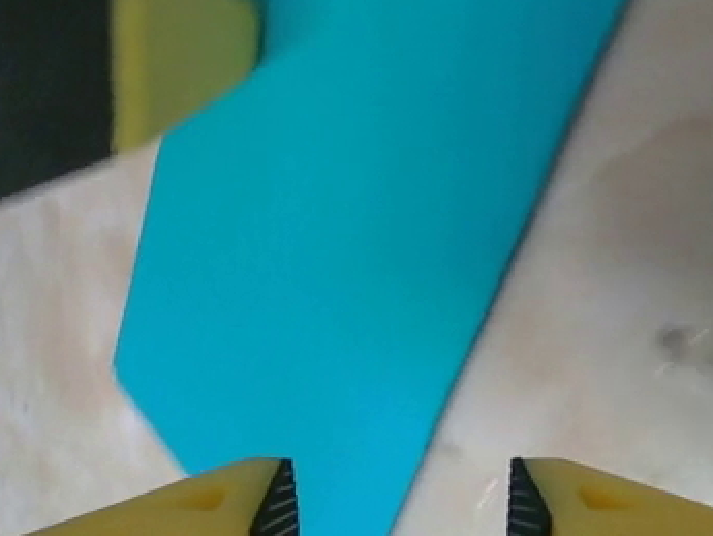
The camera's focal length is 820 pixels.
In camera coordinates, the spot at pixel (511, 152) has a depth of 12.4 cm.
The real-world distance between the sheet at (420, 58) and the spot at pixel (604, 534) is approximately 8.6 cm.
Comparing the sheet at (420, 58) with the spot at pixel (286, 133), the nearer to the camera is the sheet at (420, 58).
